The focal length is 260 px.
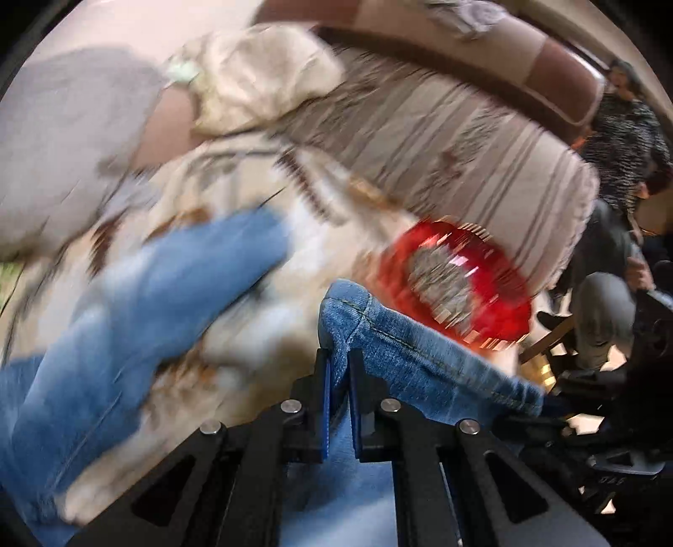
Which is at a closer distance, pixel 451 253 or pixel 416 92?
pixel 451 253

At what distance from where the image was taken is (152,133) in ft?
1.110

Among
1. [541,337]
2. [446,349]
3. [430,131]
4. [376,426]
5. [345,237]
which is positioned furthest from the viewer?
[541,337]

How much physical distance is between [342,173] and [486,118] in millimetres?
306

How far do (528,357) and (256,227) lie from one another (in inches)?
41.56

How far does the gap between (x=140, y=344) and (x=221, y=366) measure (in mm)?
71

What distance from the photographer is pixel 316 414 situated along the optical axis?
0.074 m

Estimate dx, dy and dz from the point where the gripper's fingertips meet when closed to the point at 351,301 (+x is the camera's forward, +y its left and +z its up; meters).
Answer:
(0.005, -0.009, 0.029)

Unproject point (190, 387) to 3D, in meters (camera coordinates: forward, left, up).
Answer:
(0.181, 0.120, -0.081)

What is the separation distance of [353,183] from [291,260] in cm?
19.1

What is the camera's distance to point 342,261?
0.317 metres

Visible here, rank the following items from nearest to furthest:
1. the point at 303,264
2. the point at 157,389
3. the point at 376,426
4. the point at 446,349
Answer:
the point at 376,426 → the point at 446,349 → the point at 157,389 → the point at 303,264

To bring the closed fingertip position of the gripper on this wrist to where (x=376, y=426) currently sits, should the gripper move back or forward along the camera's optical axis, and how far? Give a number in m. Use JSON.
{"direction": "back", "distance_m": 0.061}

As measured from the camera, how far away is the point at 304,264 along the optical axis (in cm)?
30.3

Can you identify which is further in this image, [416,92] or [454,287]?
[416,92]

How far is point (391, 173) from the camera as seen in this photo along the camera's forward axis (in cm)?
42.0

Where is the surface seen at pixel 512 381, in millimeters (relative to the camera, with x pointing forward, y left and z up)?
(121, -106, -55)

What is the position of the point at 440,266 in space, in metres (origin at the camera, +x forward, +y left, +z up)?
(0.338, -0.147, 0.032)

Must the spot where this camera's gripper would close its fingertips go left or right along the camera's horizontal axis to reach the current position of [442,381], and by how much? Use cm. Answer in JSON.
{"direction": "right", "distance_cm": 5.9}

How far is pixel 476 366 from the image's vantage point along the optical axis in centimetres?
12.5

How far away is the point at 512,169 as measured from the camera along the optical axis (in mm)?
325

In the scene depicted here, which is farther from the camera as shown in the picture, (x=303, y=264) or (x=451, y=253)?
(x=451, y=253)

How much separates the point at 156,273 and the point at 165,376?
3.41 inches

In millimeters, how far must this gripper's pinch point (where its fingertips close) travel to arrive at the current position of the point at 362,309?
29

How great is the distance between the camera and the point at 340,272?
11.98 inches

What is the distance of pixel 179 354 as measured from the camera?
0.564ft

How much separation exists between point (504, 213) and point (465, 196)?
0.235 feet
